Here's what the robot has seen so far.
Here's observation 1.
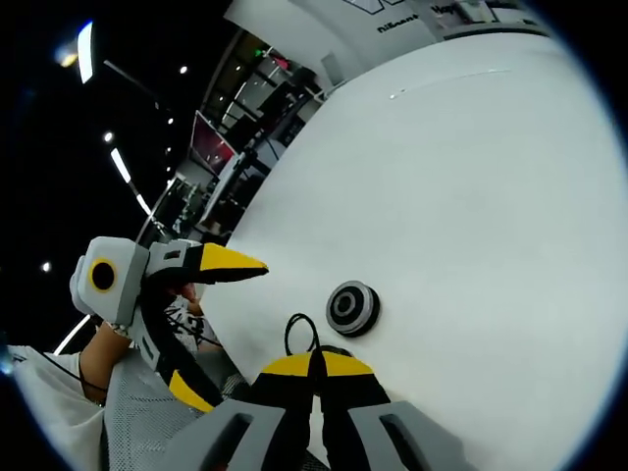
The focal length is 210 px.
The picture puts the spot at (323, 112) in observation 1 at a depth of 71 cm.
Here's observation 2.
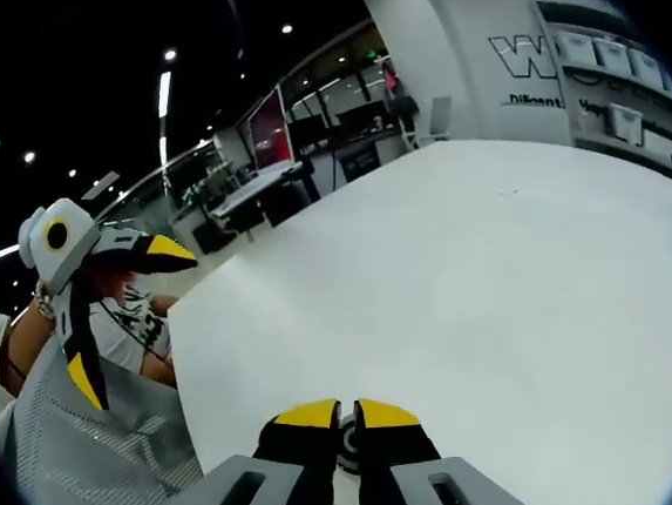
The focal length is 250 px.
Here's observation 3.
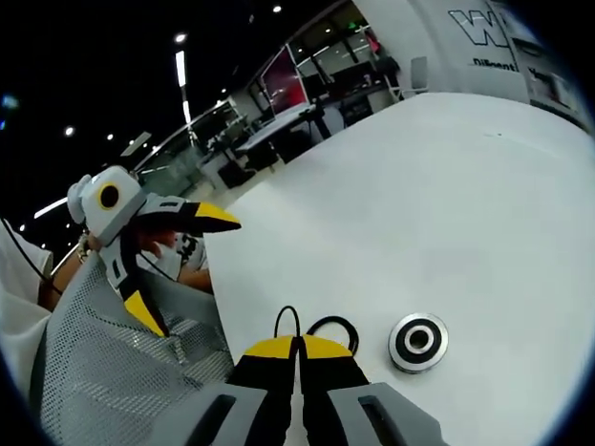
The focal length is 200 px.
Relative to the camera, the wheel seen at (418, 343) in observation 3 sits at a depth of 9 cm.
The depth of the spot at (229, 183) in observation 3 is 345 cm.
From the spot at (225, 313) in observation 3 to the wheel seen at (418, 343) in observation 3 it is 21 cm.
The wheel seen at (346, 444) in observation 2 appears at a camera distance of 12 cm.
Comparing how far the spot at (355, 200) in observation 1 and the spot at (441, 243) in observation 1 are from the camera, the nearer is the spot at (441, 243) in observation 1.
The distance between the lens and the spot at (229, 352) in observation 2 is 27 cm.
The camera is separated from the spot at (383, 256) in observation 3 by 18 cm.
